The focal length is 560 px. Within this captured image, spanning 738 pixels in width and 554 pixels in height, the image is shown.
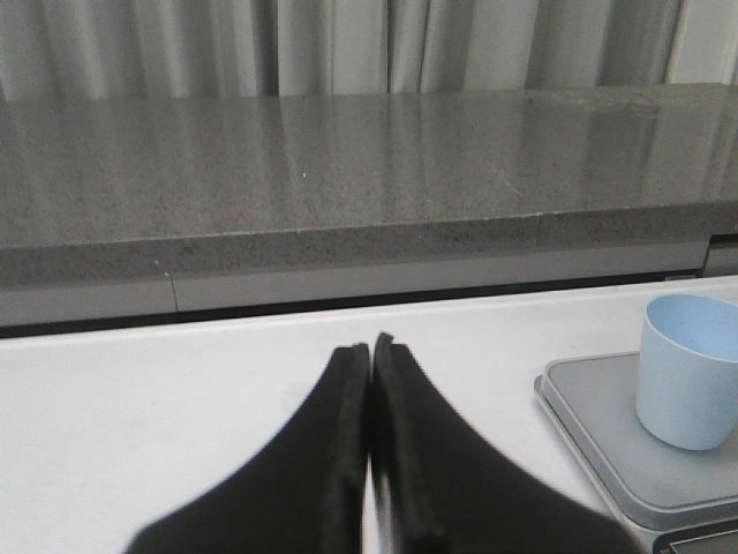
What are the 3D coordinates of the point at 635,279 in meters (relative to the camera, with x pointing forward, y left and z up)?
(0.658, -0.307, -0.033)

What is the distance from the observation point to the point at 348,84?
1.122m

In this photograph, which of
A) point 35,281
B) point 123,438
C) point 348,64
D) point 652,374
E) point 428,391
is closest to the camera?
point 428,391

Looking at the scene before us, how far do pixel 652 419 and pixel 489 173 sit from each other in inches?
14.93

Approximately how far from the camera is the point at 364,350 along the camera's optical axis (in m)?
0.124

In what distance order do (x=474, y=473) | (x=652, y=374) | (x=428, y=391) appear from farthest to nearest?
1. (x=652, y=374)
2. (x=428, y=391)
3. (x=474, y=473)

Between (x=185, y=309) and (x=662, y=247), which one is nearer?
(x=185, y=309)

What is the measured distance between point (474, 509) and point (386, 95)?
1.125 m

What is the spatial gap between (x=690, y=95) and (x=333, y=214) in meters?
0.894

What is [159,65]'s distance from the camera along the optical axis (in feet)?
3.526

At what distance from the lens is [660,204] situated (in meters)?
0.604

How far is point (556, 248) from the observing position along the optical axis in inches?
24.30

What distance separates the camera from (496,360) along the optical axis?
522 millimetres

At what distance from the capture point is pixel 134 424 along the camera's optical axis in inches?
17.80

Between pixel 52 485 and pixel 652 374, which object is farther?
pixel 52 485

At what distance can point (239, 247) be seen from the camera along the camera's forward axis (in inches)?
21.47

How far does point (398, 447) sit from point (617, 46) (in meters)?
1.303

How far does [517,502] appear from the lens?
0.213 feet

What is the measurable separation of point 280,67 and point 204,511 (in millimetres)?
1107

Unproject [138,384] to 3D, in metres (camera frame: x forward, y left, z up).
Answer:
(0.493, 0.200, -0.115)

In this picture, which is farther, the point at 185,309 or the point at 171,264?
the point at 185,309

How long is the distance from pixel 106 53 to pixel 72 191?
0.508 metres

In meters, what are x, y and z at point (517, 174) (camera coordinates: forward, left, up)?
(0.692, -0.180, 0.093)
